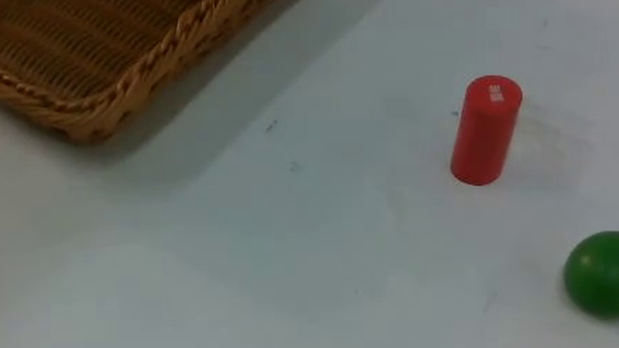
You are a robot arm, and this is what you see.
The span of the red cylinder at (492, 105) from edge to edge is 2.7 centimetres.
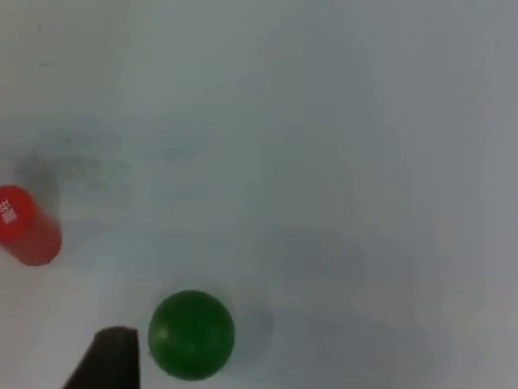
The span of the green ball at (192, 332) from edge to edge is 4.2 centimetres.
